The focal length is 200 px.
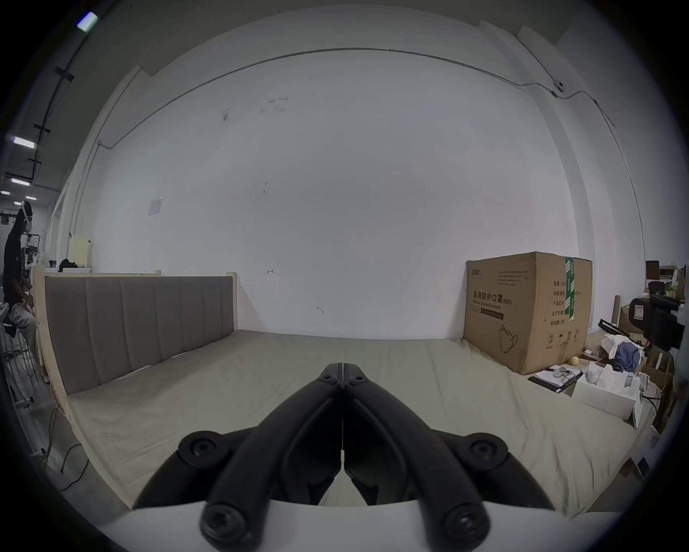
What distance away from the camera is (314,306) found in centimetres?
122.7

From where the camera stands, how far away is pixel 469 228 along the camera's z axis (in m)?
1.160

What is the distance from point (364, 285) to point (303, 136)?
3.741 ft

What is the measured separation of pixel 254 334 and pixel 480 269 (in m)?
1.403

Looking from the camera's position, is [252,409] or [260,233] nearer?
[252,409]

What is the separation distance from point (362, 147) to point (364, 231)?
23.66 inches

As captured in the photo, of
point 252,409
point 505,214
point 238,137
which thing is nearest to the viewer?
point 252,409

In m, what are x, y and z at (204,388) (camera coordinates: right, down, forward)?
(-0.453, 0.358, 0.489)

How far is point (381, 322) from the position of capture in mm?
1200

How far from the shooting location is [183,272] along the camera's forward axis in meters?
1.284

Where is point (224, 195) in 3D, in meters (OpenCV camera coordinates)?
(-0.898, -0.603, 1.268)

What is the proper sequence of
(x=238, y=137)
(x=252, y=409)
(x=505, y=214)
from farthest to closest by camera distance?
1. (x=238, y=137)
2. (x=505, y=214)
3. (x=252, y=409)

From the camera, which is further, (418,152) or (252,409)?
(418,152)

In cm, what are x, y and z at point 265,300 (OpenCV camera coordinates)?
(-51.1, 15.5, 124.7)

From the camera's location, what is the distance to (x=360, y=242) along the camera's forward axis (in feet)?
3.967

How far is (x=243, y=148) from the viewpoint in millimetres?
1260

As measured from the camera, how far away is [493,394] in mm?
475

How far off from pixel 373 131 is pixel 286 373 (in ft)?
5.038

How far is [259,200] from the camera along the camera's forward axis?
1.251 metres

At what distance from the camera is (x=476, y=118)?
1.131 meters

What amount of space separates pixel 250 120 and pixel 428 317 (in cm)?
204.4

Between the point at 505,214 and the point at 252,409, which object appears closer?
the point at 252,409

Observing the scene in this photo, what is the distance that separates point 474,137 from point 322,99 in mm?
1250
